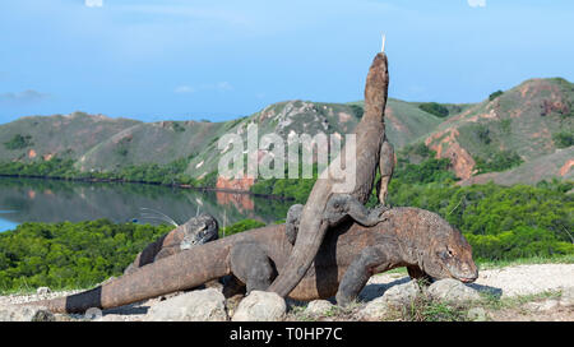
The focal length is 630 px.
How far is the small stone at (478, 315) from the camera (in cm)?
733.2
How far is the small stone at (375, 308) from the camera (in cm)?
731.2
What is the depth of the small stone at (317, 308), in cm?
791.0
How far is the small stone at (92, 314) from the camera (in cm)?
887.5
